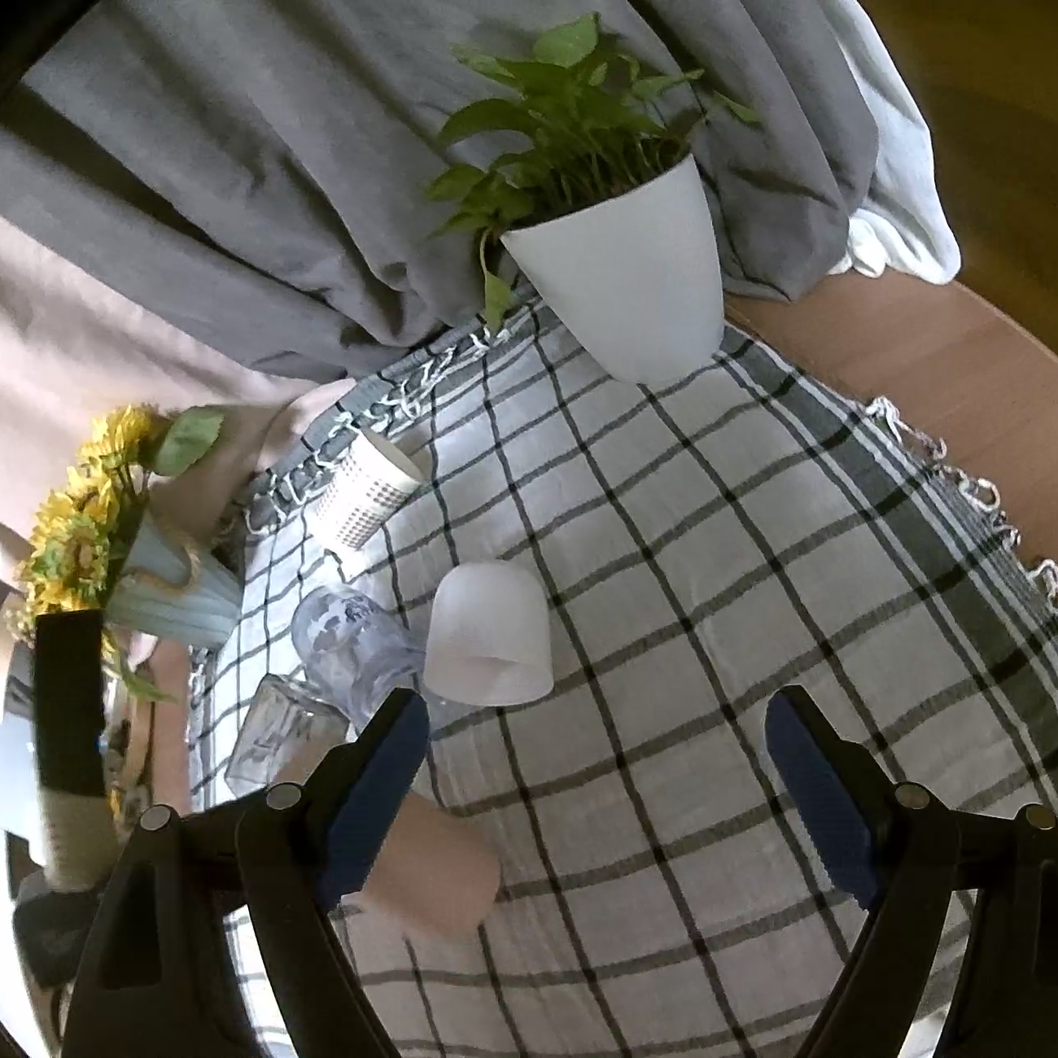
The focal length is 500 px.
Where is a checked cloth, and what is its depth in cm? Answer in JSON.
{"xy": [727, 534], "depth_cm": 27.7}
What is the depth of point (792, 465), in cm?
27.9
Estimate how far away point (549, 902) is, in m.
0.21
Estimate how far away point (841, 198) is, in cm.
26.7
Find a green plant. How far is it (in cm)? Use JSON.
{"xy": [582, 137], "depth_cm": 22.6}
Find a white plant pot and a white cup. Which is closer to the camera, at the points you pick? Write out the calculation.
White plant pot: at (627, 269), depth ~ 26.6 cm
White cup: at (487, 637), depth ~ 23.5 cm
Comparison: 23.5 < 26.6
Closer to the camera: white cup
